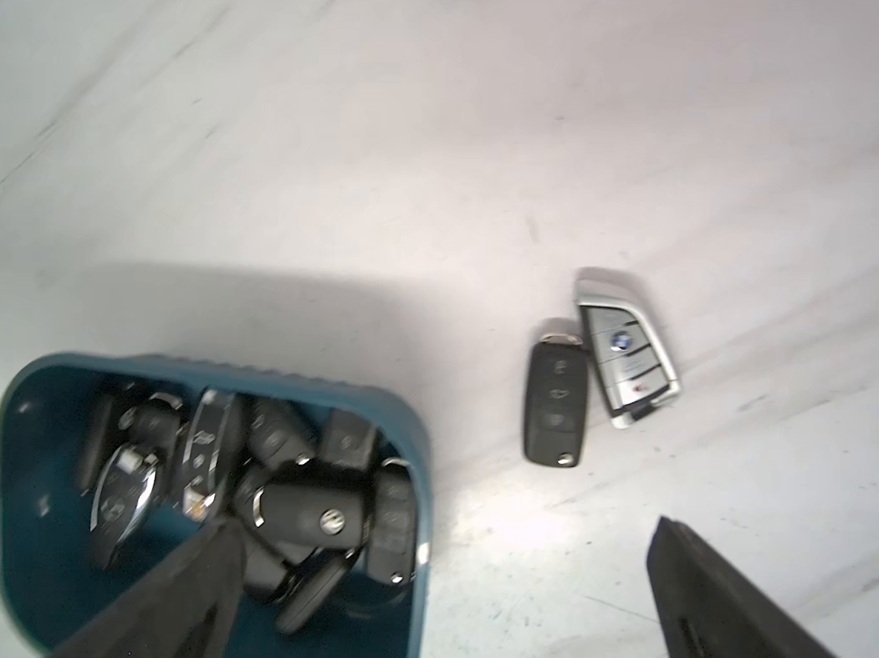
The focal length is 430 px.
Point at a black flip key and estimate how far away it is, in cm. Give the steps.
Location: (558, 380)
Endpoints: (525, 398), (586, 402)
Apparent size = sqrt((586 - 525)^2 + (402 - 398)^2) = 61 px
True size ≈ 3.2 cm
Depth = focal length * true size / apparent size = 430 * 3.2 / 61 = 22.6 cm
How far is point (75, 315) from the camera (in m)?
0.299
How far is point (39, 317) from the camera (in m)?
0.303
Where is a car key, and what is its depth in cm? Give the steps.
Location: (638, 377)
Endpoints: (593, 357), (659, 336)
Apparent size = sqrt((659 - 593)^2 + (357 - 336)^2) = 69 px
True size ≈ 3.5 cm
Depth = focal length * true size / apparent size = 430 * 3.5 / 69 = 21.8 cm
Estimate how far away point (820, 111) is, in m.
0.219
